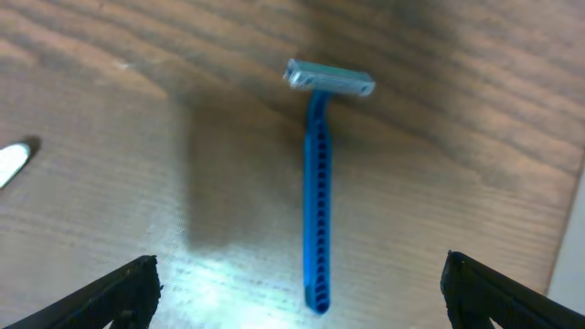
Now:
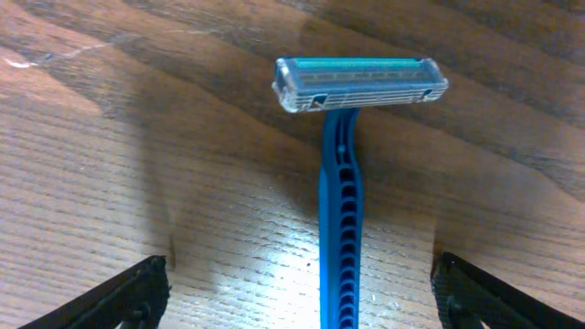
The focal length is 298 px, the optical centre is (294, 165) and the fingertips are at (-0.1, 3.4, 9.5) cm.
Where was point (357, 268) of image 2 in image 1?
[327, 209]
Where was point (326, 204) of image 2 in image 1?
[309, 154]
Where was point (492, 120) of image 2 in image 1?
[401, 111]
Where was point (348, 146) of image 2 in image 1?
[322, 120]
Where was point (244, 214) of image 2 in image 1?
[255, 168]
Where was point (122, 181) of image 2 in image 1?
[174, 144]
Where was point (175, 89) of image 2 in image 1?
[218, 85]
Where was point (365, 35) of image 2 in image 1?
[330, 61]
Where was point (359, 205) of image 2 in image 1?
[328, 155]
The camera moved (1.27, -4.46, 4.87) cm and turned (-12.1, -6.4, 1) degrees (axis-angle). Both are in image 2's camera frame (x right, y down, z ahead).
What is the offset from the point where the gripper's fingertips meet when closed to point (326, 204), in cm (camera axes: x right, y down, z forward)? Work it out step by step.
Same point in image 1: (309, 154)
Lens distortion: small
Corrected for the turn = (309, 154) rotated by (12.1, 6.4, -1) degrees = (343, 88)
Shift in y = 88 - 204 = -116 px
Pixels from centre = 88 - 165 = -77 px
Depth = (focal length * move down - pixels from centre * move ahead) / shift = (298 * (-4.46) - (-77) * 4.87) / (-116) = (-1329.08 - (-374.99)) / (-116) = -954.09 / (-116) = 8.2 cm
Right of the camera = (x - centre x) * depth / focal length = (326 - 294) * 8.2 / 298 = 0.9 cm
Down from the camera = (y - centre y) * depth / focal length = (204 - 165) * 8.2 / 298 = 1.1 cm
Offset = (right, down, depth) - fingertips = (0.9, 1.1, 8.2) - (-0.1, 3.4, 9.5) = (1.0, -2.3, -1.3) cm
Would closing now pinch that exact spot? no
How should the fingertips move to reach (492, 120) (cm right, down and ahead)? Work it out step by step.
Same point in image 1: (401, 111)
Lens distortion: small
Corrected for the turn = (401, 111) rotated by (12.1, 6.4, -1) degrees = (448, 35)
Shift in y = 35 - 120 = -85 px
Pixels from centre = 35 - 165 = -130 px
Depth = (focal length * move down - pixels from centre * move ahead) / shift = (298 * (-4.46) - (-130) * 4.87) / (-85) = (-1329.08 - (-633.1)) / (-85) = -695.98 / (-85) = 8.2 cm
Right of the camera = (x - centre x) * depth / focal length = (492 - 294) * 8.2 / 298 = 5.4 cm
Down from the camera = (y - centre y) * depth / focal length = (120 - 165) * 8.2 / 298 = -1.2 cm
Offset = (right, down, depth) - fingertips = (5.4, -1.2, 8.2) - (-0.1, 3.4, 9.5) = (5.5, -4.6, -1.3) cm
Would closing now pinch that exact spot? no
